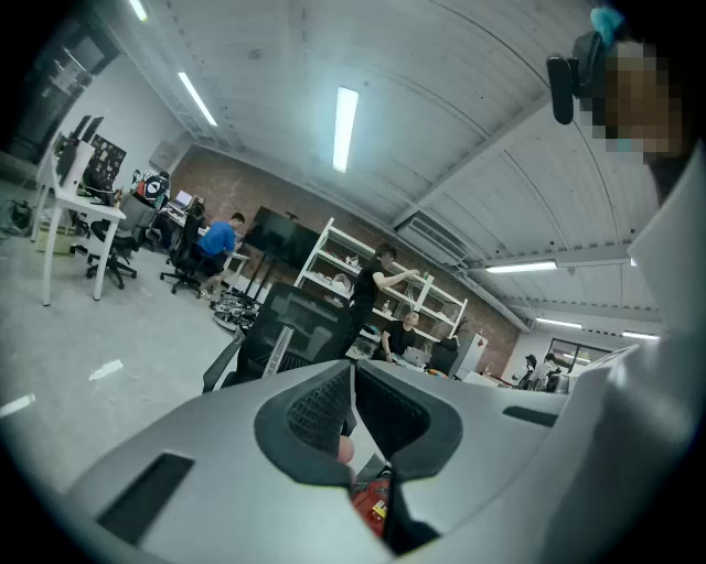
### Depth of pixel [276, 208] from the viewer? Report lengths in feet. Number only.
10.8

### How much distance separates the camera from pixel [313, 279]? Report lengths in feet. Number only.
9.0

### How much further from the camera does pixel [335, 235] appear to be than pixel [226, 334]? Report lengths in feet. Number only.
4.3

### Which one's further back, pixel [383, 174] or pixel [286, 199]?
pixel [286, 199]

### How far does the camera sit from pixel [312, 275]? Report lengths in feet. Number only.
9.0

